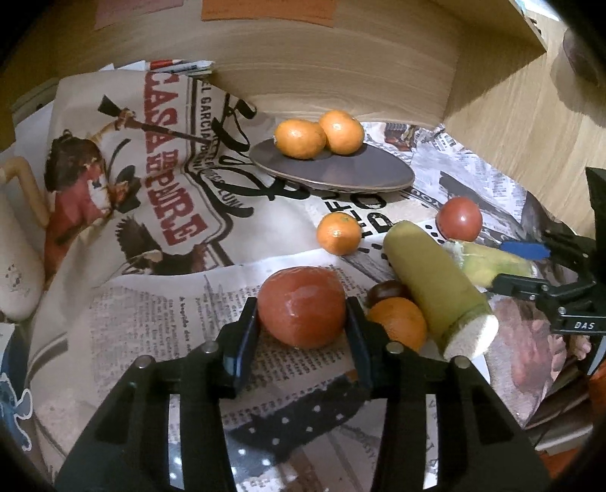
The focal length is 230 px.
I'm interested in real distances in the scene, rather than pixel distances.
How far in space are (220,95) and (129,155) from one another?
124mm

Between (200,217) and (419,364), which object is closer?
(419,364)

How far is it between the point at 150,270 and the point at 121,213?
0.324 ft

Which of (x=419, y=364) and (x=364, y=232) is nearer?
(x=419, y=364)

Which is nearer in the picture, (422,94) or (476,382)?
(476,382)

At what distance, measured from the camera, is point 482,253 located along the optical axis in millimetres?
143

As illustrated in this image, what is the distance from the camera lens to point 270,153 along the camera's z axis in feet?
0.873

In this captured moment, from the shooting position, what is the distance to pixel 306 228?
19.6 centimetres

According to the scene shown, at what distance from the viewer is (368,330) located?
8.7cm

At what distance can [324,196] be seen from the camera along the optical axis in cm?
23.3

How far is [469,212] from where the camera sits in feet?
0.585

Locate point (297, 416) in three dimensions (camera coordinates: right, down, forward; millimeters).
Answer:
(-3, 80, 87)

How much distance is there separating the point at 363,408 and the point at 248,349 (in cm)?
6.6

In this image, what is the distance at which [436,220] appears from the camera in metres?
0.213

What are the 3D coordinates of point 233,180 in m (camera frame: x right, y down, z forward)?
(-0.073, -0.066, 0.228)

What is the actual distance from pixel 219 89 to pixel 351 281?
247 mm

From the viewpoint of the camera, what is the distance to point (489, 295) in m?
0.155

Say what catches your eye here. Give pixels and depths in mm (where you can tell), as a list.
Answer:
- wooden back wall (341,76): 322 mm
- dark plate (333,170): 266 mm
- large reddish fruit (302,307): 94 mm
- cream jug (17,257)
- lone mandarin (338,233): 165 mm
- newspaper-print cloth (159,303): 121 mm
